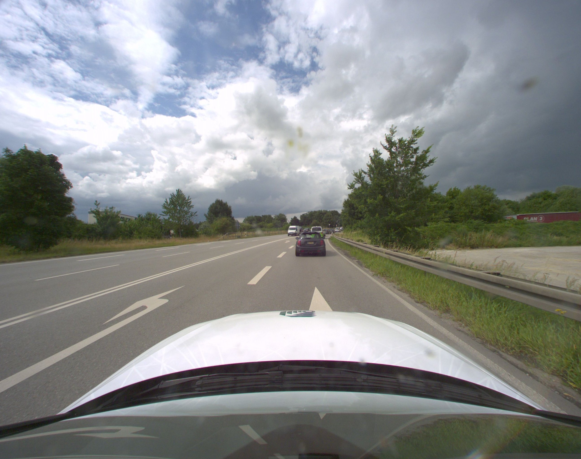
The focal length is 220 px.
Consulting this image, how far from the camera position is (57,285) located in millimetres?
6324

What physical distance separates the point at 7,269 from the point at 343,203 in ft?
149

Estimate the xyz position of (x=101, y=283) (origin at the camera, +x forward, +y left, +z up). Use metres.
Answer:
(6.53, 5.81, -1.64)

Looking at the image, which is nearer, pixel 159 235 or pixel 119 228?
pixel 119 228

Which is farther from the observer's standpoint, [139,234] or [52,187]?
[139,234]

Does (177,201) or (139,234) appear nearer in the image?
(139,234)

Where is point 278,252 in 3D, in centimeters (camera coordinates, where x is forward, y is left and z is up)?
(1504, 115, -163)

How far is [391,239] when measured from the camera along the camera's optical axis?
14.4m

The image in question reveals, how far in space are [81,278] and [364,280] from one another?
9.27 metres

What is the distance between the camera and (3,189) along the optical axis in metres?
15.4

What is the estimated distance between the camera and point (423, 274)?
567 centimetres

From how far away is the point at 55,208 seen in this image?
1798 centimetres

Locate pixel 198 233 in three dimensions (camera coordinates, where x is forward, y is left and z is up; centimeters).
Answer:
(4397, 1933, -108)

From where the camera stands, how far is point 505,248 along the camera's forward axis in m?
28.9

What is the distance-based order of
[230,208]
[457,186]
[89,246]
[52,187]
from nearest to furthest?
1. [52,187]
2. [89,246]
3. [457,186]
4. [230,208]

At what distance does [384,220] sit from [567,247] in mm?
30729

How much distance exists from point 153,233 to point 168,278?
3331 cm

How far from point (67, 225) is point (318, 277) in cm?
2379

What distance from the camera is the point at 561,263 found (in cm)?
1670

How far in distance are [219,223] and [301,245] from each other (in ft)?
137

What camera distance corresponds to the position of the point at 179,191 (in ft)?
130

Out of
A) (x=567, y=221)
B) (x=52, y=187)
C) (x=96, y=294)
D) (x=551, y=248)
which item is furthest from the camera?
(x=567, y=221)

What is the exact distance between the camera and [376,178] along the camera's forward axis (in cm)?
1497
